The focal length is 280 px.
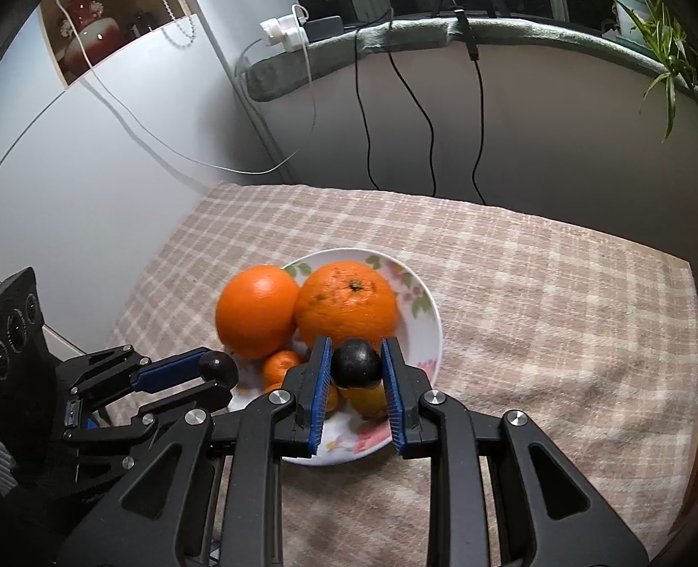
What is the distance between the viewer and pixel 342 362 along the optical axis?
0.376 feet

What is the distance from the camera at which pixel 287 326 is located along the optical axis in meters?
0.19

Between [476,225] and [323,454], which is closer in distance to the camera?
[323,454]

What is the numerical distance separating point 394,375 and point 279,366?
117mm

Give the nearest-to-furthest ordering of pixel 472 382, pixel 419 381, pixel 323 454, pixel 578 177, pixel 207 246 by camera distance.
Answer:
1. pixel 419 381
2. pixel 323 454
3. pixel 472 382
4. pixel 578 177
5. pixel 207 246

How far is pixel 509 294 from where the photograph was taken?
0.20m

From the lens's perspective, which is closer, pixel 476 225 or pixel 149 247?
pixel 476 225

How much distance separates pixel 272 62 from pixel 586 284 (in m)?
0.57

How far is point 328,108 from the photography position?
0.40 metres

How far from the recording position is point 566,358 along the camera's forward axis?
153 mm

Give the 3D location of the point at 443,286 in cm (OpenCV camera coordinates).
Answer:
(8.1, 0.3, 22.7)

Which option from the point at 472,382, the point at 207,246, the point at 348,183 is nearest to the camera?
the point at 472,382

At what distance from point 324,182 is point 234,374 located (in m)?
0.52

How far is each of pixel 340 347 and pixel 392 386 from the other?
3.9 cm

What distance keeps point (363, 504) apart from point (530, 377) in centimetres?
14.5

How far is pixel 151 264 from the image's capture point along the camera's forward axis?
423 mm

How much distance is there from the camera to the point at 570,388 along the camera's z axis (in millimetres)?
137

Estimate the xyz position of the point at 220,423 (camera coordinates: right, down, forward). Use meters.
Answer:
(-0.040, 0.043, 0.071)

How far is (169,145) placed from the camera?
1.291 feet

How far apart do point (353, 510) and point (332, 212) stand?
31.1cm

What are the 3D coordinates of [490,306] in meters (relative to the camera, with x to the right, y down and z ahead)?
(0.114, 0.019, 0.202)

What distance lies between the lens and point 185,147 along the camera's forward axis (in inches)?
16.63

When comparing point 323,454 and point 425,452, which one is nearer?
point 425,452
